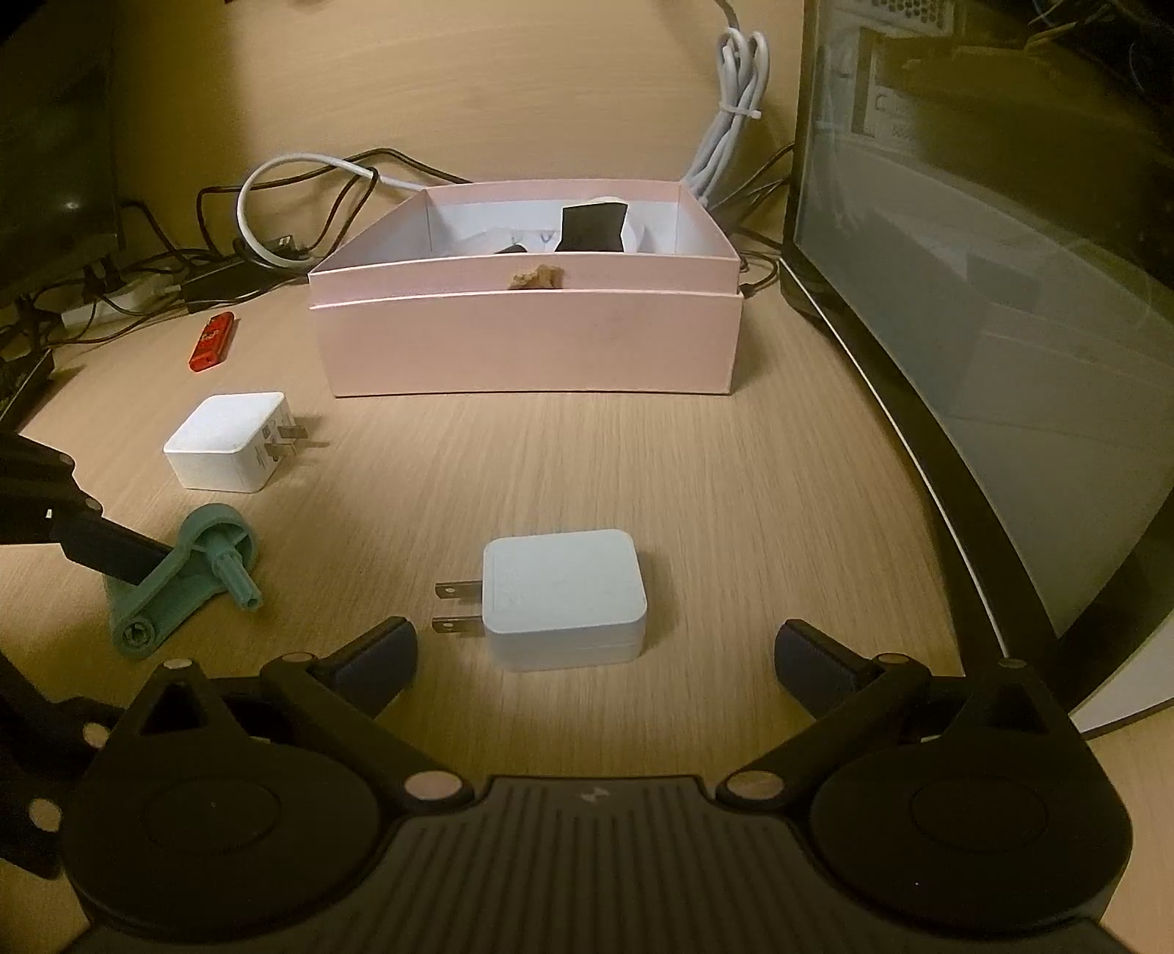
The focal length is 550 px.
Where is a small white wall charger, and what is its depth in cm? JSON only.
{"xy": [562, 599], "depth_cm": 14.3}
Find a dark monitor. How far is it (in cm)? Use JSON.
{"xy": [984, 243], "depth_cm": 13.7}
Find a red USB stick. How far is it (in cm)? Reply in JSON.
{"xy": [213, 342], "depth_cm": 30.6}
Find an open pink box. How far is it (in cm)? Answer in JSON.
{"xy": [529, 338], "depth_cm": 23.6}
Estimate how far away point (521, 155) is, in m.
0.389
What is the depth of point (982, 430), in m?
0.145
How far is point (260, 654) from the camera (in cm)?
14.9
